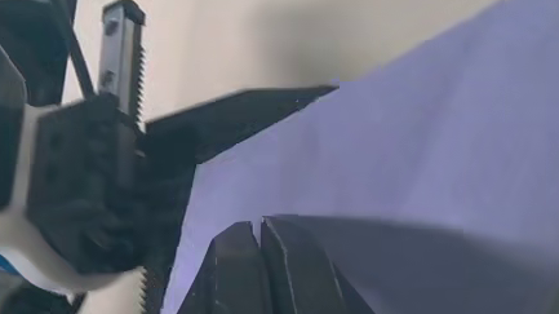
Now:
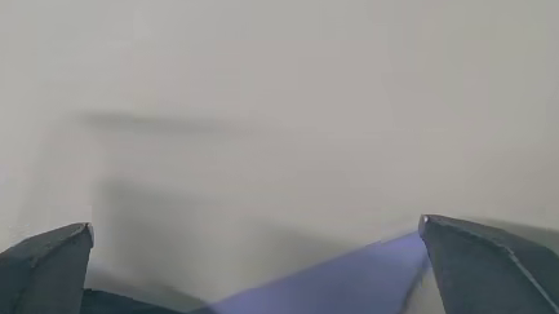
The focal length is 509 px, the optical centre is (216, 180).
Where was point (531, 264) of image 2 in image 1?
on the gripper
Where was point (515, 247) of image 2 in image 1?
on the gripper
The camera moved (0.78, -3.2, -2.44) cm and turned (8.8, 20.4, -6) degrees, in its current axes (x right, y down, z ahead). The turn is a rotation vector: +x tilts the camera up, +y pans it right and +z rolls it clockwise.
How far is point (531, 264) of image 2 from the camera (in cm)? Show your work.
In image 1: it moves with the camera, so can't triangulate
Depth: about 7.0 cm
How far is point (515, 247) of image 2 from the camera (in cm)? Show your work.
In image 1: it moves with the camera, so can't triangulate
Depth: about 7.5 cm
